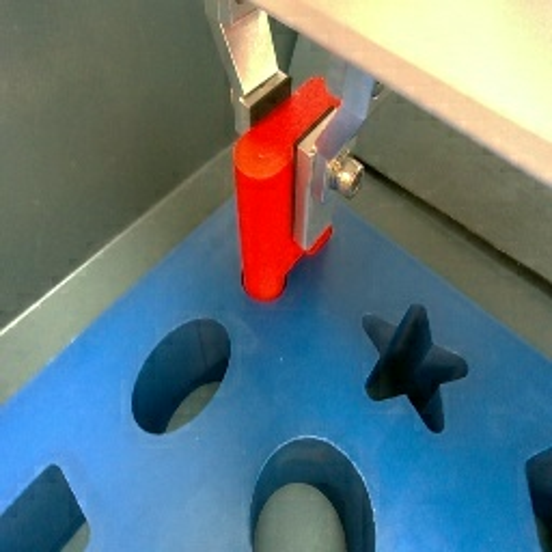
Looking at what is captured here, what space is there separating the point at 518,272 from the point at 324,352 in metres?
0.175

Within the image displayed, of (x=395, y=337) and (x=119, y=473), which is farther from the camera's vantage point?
(x=395, y=337)

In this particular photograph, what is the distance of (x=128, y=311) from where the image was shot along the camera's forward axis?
155 millimetres

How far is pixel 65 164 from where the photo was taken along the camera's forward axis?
0.207 meters

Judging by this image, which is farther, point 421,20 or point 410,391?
point 410,391

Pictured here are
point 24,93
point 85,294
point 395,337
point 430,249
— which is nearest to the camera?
point 395,337

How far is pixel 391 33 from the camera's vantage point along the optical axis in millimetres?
68

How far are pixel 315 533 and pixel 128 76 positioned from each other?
0.228m

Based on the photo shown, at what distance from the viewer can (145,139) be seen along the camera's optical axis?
0.239 m

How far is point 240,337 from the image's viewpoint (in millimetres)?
149

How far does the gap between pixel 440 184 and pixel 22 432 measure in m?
0.271

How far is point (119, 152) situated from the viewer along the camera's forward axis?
8.99 inches

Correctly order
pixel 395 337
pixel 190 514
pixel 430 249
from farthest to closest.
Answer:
pixel 430 249 > pixel 395 337 > pixel 190 514

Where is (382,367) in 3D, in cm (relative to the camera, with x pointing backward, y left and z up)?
(-17.8, -6.0, -3.7)

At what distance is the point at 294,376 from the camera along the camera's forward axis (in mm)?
141

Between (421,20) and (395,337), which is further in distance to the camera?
(395,337)

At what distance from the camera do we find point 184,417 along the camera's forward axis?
181 mm

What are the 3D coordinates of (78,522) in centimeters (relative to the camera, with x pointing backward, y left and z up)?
(-15.4, 8.8, -8.6)

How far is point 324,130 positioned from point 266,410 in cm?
8.2

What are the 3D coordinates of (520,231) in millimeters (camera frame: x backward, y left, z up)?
(-225, -169, 22)

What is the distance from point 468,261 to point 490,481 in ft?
0.480

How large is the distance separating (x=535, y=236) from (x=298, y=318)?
180 mm

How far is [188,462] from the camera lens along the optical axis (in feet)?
0.407
